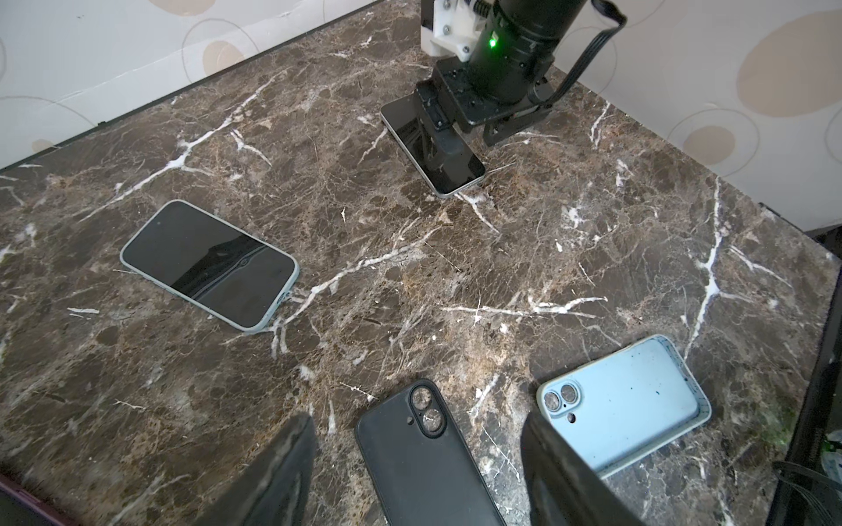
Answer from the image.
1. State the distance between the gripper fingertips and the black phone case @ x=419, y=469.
6.5 inches
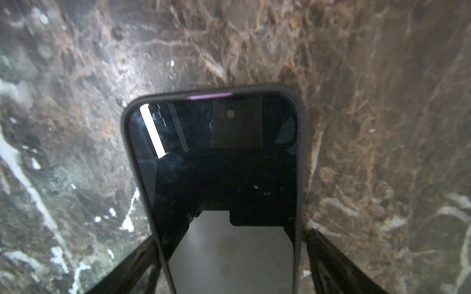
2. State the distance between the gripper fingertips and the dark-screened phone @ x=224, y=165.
1.7 inches
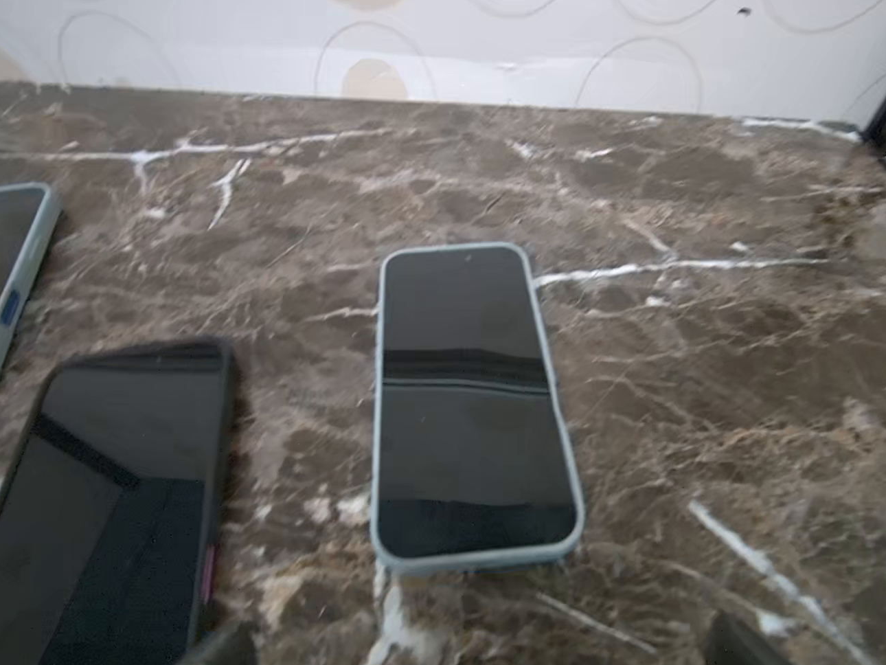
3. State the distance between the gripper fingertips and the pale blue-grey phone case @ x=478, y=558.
2.2 inches
